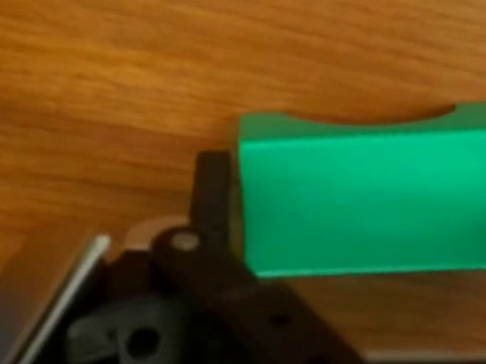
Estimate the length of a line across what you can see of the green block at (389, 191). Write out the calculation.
True span ≈ 3.1 cm
Edge pixels: (387, 124), (392, 272)
Apparent span = √((392 − 387)² + (272 − 124)²) = 148 px
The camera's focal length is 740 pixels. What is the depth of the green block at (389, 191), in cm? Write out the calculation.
Distance = focal length × true span / apparent span = 740 × 3.1 / 148 = 15.5 cm
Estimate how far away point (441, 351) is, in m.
0.187
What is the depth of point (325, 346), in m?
0.089
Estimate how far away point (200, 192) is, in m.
0.140
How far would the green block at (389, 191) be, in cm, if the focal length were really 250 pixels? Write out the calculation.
Distance = focal length × true span / apparent span = 250 × 3.1 / 148 = 5.2 cm
